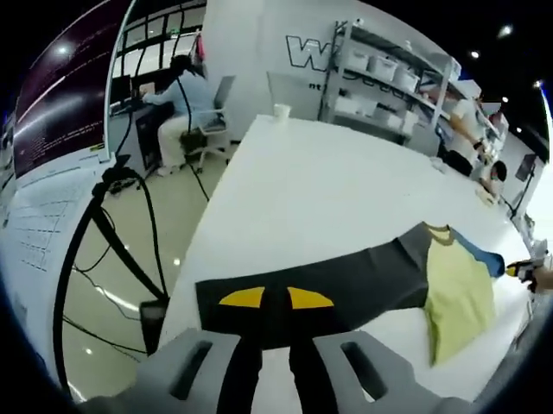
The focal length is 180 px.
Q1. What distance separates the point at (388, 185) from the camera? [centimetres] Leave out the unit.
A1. 45.4

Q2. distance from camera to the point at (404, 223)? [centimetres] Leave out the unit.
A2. 33.2

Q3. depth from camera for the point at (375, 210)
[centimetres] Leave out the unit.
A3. 35.2

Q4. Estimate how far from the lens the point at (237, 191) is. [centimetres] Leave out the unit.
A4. 33.7

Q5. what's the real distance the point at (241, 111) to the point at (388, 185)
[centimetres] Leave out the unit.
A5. 228.1

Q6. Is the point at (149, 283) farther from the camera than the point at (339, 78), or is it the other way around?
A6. point at (339, 78)

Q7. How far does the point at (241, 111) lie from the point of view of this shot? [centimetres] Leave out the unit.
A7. 219.5

